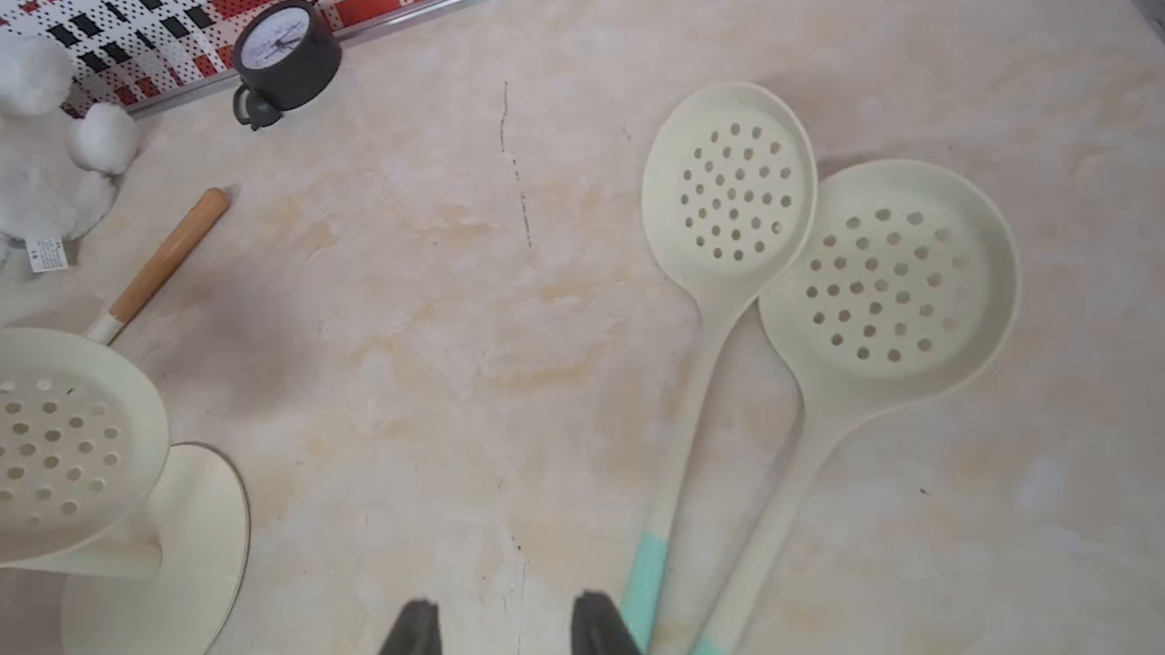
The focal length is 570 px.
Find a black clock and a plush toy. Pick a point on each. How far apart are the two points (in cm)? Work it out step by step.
Black clock: pixel (286, 46), depth ≈ 51.1 cm
Plush toy: pixel (13, 164), depth ≈ 47.9 cm
Difference in the image plane ≈ 24.2 cm
Depth difference = 51.1 − 47.9 = 3.2 cm
Straight-line distance = √(difference in the image plane² + depth difference²) = √(24.2² + 3.2²) = 24.4 cm
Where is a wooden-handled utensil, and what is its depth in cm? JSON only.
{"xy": [195, 224], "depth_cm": 47.8}
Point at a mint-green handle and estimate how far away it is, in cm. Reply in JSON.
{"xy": [639, 608], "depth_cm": 26.6}
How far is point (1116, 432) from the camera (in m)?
0.242
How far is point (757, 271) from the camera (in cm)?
30.2
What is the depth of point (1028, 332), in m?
0.267
